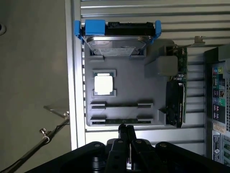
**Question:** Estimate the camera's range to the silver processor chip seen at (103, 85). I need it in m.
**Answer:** The camera is 0.326 m from the silver processor chip seen at (103, 85).

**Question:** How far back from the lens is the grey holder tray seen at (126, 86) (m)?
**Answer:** I'd say 0.339 m.

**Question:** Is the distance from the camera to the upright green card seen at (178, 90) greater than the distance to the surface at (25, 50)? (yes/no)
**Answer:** no

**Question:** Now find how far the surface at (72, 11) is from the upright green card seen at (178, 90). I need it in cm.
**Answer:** About 30.6 cm apart.

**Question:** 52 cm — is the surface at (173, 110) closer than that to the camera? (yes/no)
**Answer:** yes

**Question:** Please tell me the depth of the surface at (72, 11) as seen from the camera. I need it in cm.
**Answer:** Depth: 34.4 cm.

